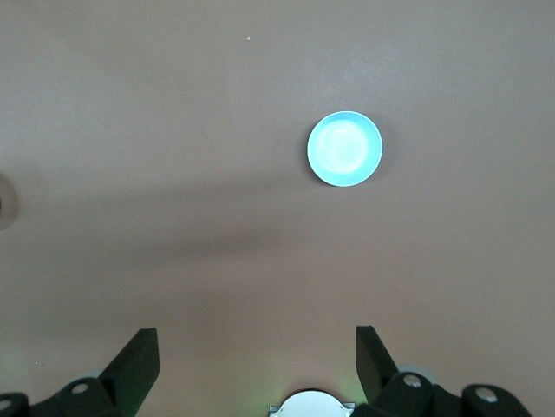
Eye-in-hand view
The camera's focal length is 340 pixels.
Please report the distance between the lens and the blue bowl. Looks like 22.5 inches.
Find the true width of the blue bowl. It measures about 4.8 inches.
